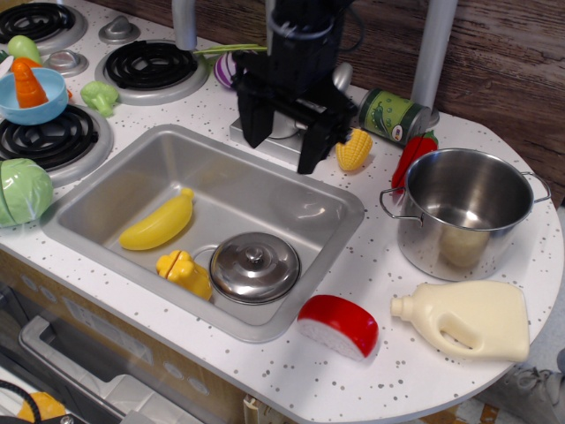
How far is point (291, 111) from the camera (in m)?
0.38
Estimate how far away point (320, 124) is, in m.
0.36
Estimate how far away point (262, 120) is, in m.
0.41
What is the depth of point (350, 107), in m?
0.35
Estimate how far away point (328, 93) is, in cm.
36.3
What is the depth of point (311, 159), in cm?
38.5
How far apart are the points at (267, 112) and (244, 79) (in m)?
0.03
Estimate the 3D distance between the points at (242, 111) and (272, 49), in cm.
6.2
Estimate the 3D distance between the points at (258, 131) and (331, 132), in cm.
7.0
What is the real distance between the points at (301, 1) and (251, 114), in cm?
10.1
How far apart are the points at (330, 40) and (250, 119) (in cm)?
8.4
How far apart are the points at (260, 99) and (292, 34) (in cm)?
7.5
